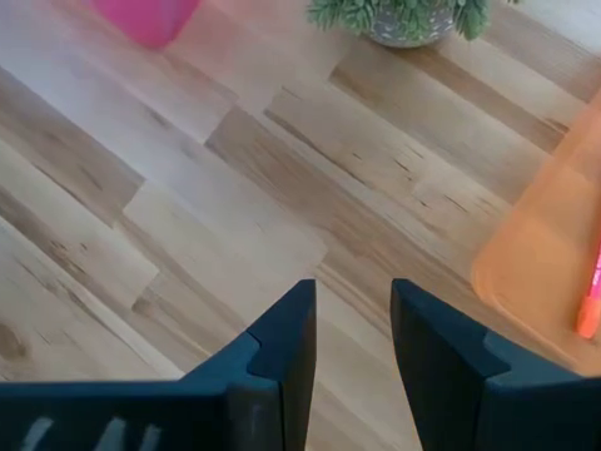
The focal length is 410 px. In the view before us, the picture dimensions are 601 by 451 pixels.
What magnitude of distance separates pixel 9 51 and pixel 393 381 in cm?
38.2

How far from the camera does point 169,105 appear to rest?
0.31 m

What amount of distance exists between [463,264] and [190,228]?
0.19 meters

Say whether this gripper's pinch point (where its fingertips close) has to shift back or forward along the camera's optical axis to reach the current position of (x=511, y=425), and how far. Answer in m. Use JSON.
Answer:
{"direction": "back", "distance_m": 0.058}

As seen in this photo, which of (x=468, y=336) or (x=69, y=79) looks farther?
(x=69, y=79)

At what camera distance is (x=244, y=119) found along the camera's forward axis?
29.7cm

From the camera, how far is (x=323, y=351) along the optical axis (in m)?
0.27

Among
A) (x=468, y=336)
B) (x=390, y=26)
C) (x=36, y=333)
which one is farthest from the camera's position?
(x=36, y=333)

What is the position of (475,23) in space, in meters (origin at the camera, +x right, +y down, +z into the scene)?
(0.092, -0.107, 0.209)

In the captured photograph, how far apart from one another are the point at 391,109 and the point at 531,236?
12.7 centimetres

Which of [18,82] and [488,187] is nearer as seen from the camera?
[488,187]

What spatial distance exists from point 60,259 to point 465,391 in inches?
12.22

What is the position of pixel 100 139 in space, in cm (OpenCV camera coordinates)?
(-14.9, -6.4, 30.9)

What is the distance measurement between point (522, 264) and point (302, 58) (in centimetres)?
21.0

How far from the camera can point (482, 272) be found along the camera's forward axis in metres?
0.26

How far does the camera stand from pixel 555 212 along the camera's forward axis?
260 millimetres

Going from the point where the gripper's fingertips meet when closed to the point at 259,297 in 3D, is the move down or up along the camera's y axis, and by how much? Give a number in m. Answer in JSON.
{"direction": "down", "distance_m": 0.030}

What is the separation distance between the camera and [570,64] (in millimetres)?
271

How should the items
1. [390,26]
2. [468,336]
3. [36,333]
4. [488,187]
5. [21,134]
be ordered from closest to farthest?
[468,336] < [390,26] < [488,187] < [36,333] < [21,134]

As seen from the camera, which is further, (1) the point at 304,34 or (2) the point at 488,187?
(1) the point at 304,34

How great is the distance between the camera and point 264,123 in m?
0.29

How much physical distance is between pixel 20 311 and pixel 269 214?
0.635 feet

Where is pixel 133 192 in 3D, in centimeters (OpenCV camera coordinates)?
(-12.1, -2.4, 30.0)

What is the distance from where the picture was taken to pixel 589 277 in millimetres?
252

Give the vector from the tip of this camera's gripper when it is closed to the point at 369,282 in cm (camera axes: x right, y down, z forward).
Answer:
(3.1, 1.9, 16.2)

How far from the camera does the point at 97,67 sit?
1.043 ft

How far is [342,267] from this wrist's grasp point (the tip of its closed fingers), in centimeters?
16.6
